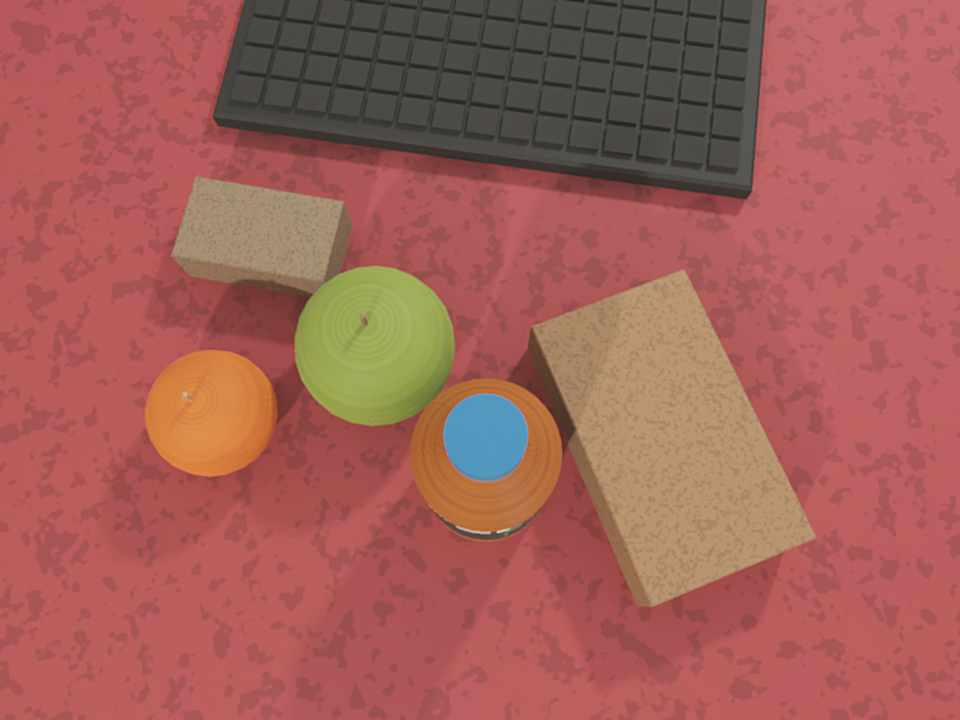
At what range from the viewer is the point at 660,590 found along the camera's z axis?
1.184ft

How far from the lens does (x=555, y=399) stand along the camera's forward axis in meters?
0.404

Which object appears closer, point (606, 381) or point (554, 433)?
point (554, 433)

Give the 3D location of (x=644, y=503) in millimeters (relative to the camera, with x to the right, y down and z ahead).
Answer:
(75, 65, 371)

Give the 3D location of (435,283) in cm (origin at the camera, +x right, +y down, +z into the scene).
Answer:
(-2.4, -4.1, 44.2)

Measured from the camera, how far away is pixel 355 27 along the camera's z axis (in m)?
0.467

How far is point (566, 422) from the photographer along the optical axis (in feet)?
1.303

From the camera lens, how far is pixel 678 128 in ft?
1.465

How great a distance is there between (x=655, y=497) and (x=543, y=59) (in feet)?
0.832

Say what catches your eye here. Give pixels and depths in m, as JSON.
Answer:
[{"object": "box", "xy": [262, 237], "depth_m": 0.417}, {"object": "keyboard", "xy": [513, 83], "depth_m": 0.455}]

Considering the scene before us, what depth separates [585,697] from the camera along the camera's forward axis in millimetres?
385

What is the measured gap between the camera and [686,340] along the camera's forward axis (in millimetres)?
392

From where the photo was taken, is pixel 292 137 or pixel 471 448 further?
pixel 292 137

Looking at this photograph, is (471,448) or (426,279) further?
(426,279)

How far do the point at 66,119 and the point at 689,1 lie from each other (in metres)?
0.366

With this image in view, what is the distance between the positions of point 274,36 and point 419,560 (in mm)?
303

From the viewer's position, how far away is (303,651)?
39.2 cm

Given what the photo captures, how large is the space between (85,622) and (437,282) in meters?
0.243
